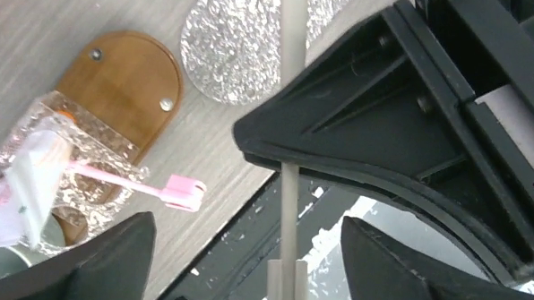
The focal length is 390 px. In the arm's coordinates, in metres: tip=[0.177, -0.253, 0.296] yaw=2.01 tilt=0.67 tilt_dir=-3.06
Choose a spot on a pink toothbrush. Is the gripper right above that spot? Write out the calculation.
Pink toothbrush: at (142, 187)
Going straight down, the gripper lands at: (177, 124)
Error right in the picture ≈ -0.040 m
Error up in the picture ≈ -0.030 m
Picture right, in the arm's axes = (cos(yaw), sin(yaw)) = (cos(2.01), sin(2.01)) = (-0.425, 0.905)
Picture up, in the arm's axes = (-sin(yaw), cos(yaw)) = (-0.905, -0.425)
Move = error right × picture right + error up × picture up = -0.040 × (-0.425, 0.905) + (-0.030) × (-0.905, -0.425) = (0.044, -0.023) m
Target = tip + move = (0.177, -0.253) + (0.044, -0.023) = (0.221, -0.276) m
Distance to move = √(0.044² + (-0.023)²) = 0.050 m
Lined up (within 0.02 m)? 0.050 ≥ 0.02, so no
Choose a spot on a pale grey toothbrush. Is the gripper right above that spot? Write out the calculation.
Pale grey toothbrush: at (290, 187)
Going straight down, the gripper lands at: (177, 124)
Error right in the picture ≈ 0.023 m
Error up in the picture ≈ 0.007 m, after correcting for the viewing angle (in raw pixels, the point is below the landing spot)
Picture right, in the arm's axes = (cos(yaw), sin(yaw)) = (cos(2.01), sin(2.01)) = (-0.425, 0.905)
Picture up, in the arm's axes = (-sin(yaw), cos(yaw)) = (-0.905, -0.425)
Move = error right × picture right + error up × picture up = 0.023 × (-0.425, 0.905) + 0.007 × (-0.905, -0.425) = (-0.016, 0.018) m
Target = tip + move = (0.177, -0.253) + (-0.016, 0.018) = (0.161, -0.235) m
Distance to move = √((-0.016)² + 0.018²) = 0.024 m
Lined up (within 0.02 m)? 0.024 ≥ 0.02, so no
